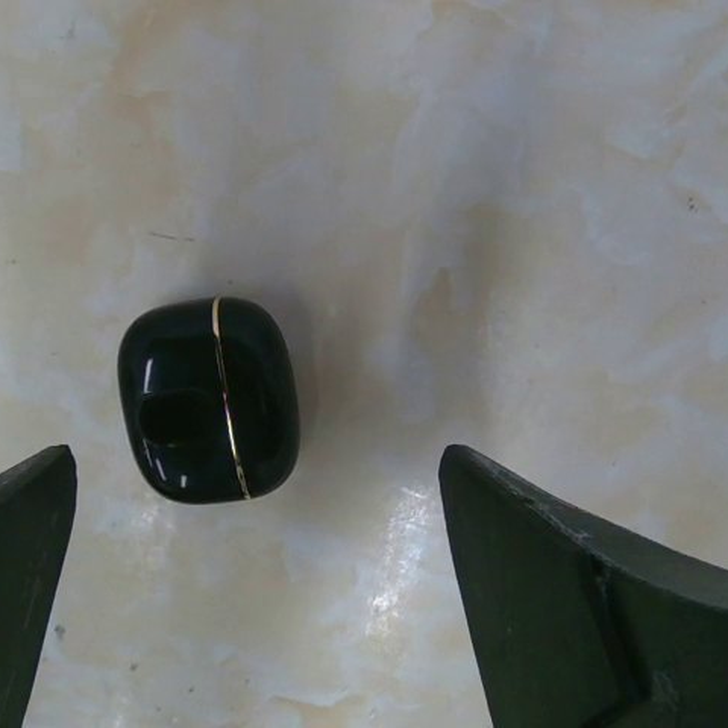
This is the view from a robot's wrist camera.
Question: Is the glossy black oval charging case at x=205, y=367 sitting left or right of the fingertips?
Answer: Left

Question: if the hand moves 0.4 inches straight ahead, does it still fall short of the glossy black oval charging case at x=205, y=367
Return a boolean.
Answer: True

